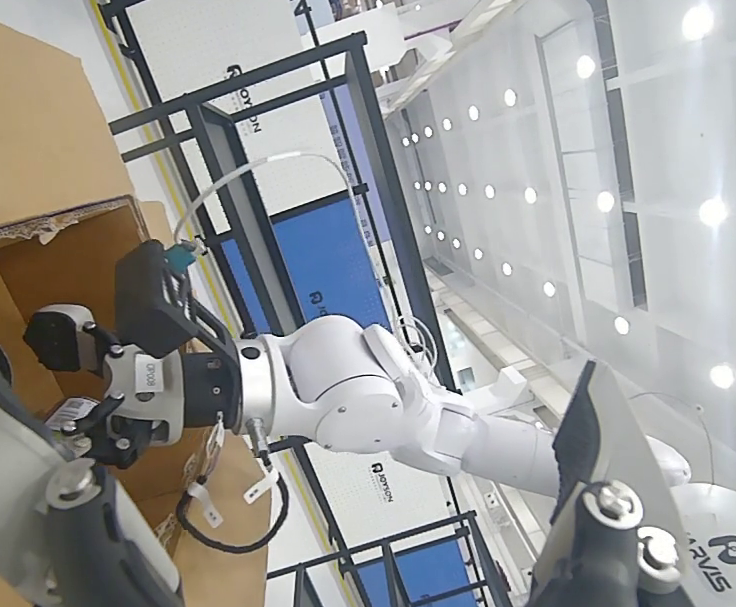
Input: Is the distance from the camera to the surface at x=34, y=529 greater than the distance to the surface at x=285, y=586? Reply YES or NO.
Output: NO
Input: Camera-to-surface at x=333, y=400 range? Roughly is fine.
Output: From the lens, the surface at x=333, y=400 is about 1 ft away.
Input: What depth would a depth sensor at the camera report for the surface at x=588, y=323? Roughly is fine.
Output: The depth of the surface at x=588, y=323 is 20 ft.
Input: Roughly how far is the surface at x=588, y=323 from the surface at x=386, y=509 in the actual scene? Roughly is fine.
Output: The Euclidean distance from the surface at x=588, y=323 to the surface at x=386, y=509 measures 12 ft.
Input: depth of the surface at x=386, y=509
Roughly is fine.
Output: From the look of it, the surface at x=386, y=509 is 12 ft from the camera.
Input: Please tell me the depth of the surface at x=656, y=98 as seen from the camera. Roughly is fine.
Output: Seen from the camera, the surface at x=656, y=98 lies at a depth of 15 ft.
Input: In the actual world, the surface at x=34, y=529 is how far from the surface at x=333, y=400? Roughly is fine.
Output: The distance of the surface at x=34, y=529 from the surface at x=333, y=400 is about 1 ft.
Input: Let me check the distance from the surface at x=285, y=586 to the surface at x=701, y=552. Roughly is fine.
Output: The surface at x=701, y=552 lies at a distance from the surface at x=285, y=586 of about 8 ft.
